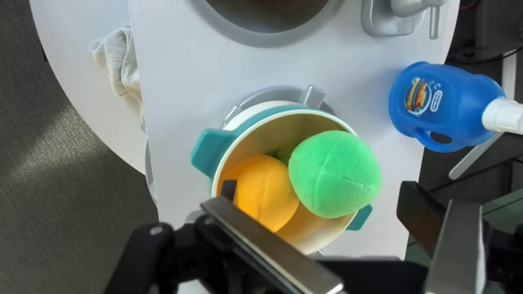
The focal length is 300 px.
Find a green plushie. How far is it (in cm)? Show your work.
Location: (335, 176)
Edge pixels: (317, 134), (352, 212)
Size in pixels = sqrt((352 - 317)^2 + (212 - 134)^2) = 85 px
Physical size ≈ 5.8 cm
Distance = focal length * physical size / size in pixels = 300 * 5.8 / 85 = 20.5 cm
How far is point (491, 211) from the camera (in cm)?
197.1
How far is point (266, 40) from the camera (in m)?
0.268
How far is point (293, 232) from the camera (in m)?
0.253
